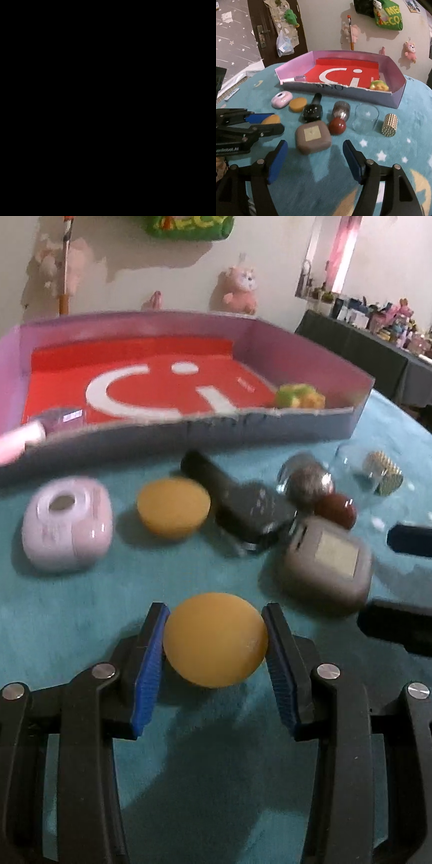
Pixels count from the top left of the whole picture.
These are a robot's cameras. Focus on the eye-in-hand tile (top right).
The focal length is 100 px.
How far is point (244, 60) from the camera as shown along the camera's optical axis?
1.815 ft

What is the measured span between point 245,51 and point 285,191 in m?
0.910

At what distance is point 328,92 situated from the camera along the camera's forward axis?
0.223 meters

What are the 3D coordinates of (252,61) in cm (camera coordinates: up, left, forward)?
(40.4, 57.7, 62.2)

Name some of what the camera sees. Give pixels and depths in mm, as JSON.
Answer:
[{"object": "pink tube", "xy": [296, 78], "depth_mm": 269}, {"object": "pink case", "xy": [281, 100], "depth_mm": 209}, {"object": "silvery jar", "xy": [341, 110], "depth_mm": 159}, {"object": "yellow-green toy", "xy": [379, 85], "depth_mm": 190}, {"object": "red floor", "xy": [345, 74], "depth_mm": 319}, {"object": "gold studded cylinder", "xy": [389, 125], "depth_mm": 127}]

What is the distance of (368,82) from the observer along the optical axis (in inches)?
10.47

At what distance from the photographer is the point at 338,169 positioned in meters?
0.112

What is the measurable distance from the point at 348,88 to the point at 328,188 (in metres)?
0.169

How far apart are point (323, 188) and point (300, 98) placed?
6.79 inches

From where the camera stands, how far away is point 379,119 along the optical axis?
167 millimetres

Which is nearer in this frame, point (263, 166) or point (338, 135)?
point (263, 166)

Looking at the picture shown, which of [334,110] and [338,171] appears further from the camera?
[334,110]

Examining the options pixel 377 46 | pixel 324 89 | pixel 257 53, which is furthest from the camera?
pixel 377 46

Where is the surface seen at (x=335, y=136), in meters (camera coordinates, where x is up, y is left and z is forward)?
(-0.043, -0.018, 0.152)

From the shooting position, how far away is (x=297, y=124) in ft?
0.581

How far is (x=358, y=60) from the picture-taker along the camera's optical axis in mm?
338

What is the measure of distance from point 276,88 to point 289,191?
0.960 feet

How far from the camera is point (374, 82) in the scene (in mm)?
202
